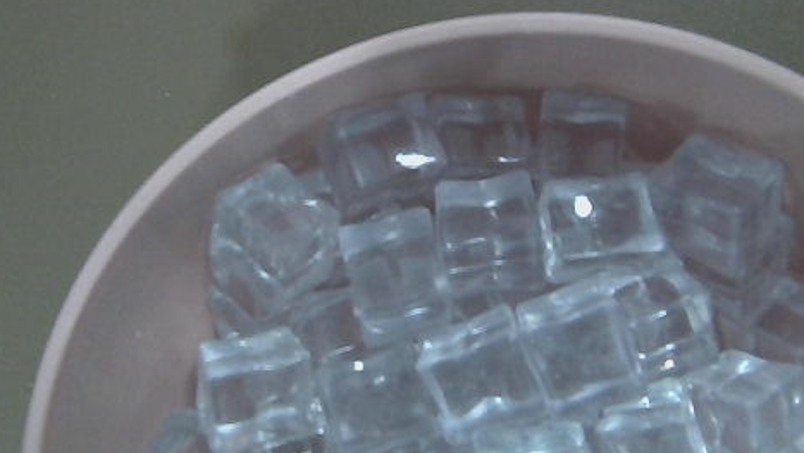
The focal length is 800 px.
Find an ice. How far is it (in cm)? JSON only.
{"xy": [255, 391], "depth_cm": 18.9}
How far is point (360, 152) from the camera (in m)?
0.19
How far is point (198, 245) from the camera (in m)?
0.19
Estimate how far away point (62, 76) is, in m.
0.25
